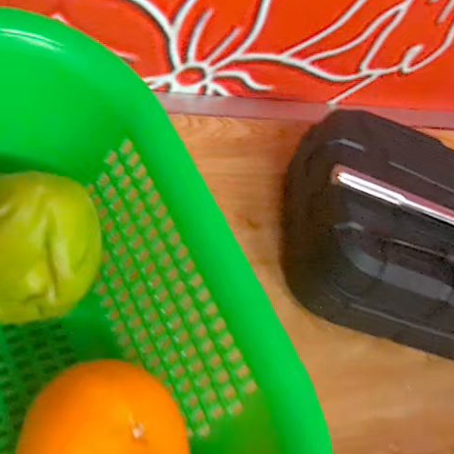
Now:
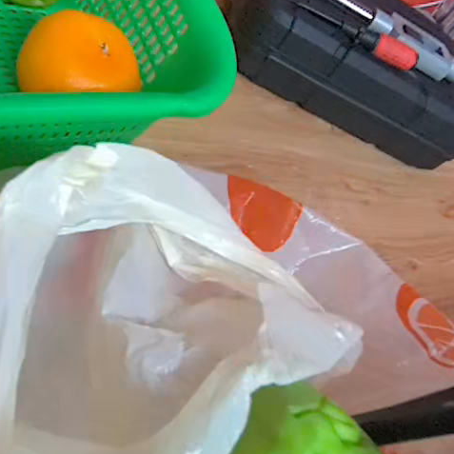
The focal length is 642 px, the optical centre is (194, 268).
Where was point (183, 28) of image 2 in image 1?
[249, 385]
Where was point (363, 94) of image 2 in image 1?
out of view
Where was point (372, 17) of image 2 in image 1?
out of view
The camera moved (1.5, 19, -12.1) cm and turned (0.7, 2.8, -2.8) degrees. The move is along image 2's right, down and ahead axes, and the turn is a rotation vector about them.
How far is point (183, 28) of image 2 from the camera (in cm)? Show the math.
Same point in image 1: (249, 385)
Lens distortion: small, but non-square pixels can throw off triangulation
Depth ≈ 39.8 cm
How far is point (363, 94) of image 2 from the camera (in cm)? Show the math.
Same point in image 1: out of view, so can't triangulate
Depth ≈ 54.5 cm
